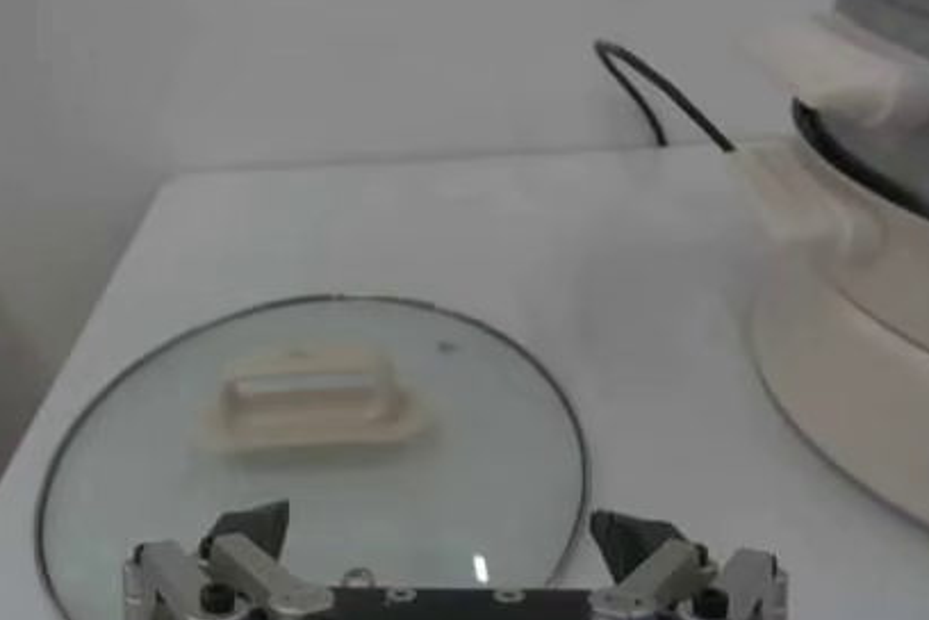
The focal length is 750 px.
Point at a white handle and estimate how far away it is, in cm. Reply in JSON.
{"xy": [313, 406], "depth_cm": 37.6}
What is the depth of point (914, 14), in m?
0.278
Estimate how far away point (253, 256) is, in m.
0.566
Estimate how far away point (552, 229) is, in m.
0.581
